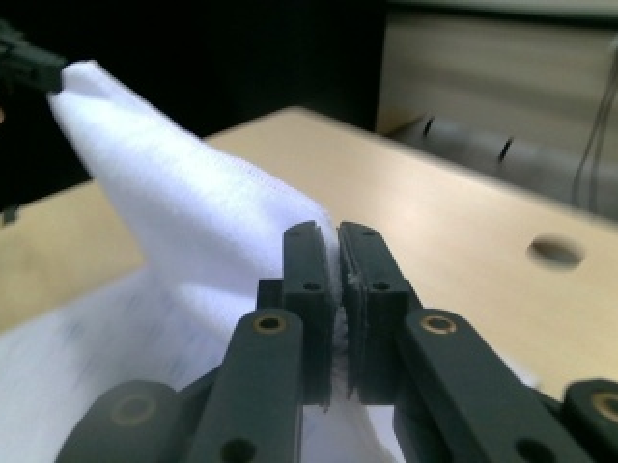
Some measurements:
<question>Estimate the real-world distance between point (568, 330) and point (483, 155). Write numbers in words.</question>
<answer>One hundred seventy-nine centimetres.</answer>
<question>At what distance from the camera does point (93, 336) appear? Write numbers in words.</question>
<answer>Thirty-nine centimetres.</answer>
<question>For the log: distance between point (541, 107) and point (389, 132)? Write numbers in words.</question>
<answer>Ninety centimetres.</answer>
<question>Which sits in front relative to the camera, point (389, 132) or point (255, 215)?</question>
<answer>Point (255, 215).</answer>
